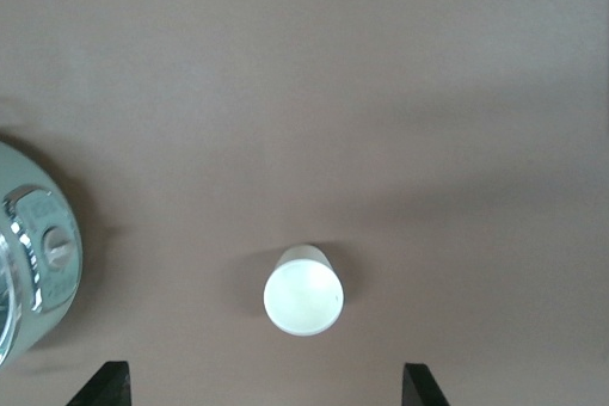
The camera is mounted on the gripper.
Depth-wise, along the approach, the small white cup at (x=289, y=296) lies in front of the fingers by 0.269 meters.
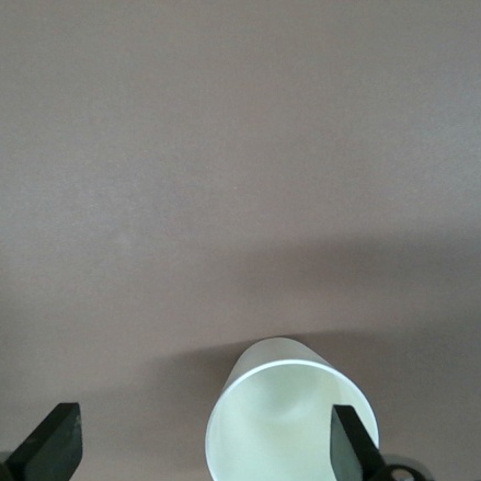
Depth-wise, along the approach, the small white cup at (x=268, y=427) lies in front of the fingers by 0.086 meters.
